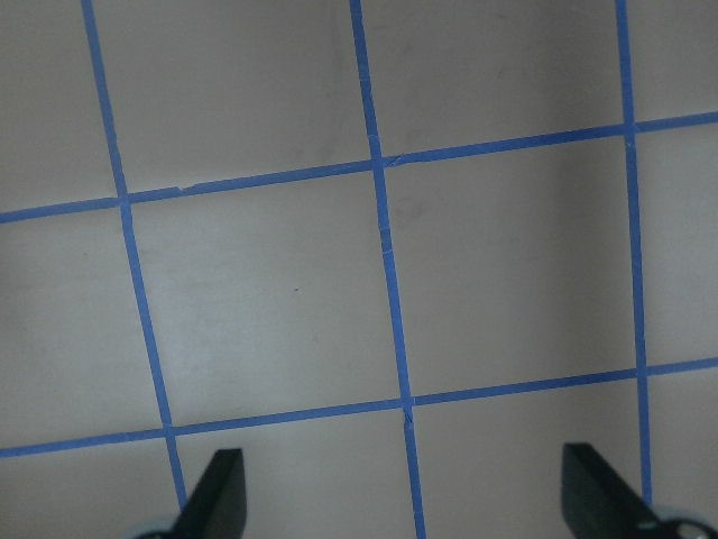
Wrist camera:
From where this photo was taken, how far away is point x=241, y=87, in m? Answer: Estimated at 0.488 m.
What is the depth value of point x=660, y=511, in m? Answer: I'd say 0.550 m.
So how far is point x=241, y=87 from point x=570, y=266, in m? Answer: Looks like 0.359 m.
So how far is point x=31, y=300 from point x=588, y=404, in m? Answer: It's about 0.572 m.
